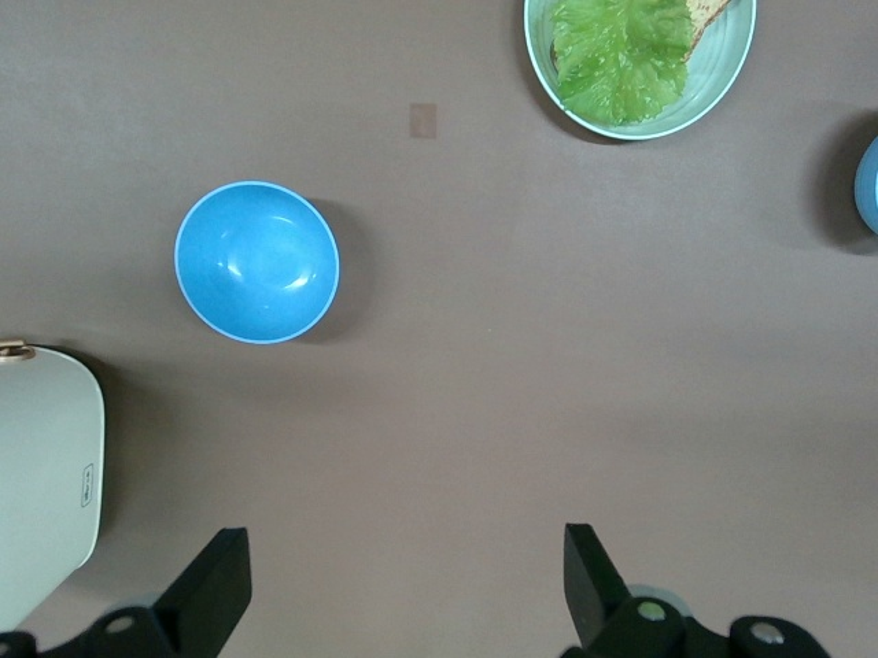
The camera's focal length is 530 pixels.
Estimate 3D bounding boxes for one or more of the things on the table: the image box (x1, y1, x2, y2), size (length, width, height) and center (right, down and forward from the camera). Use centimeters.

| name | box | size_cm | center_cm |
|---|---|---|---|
| blue bowl | [174, 181, 340, 344] | [13.3, 13.1, 4.7] | [-15.5, -5.9, 47.4] |

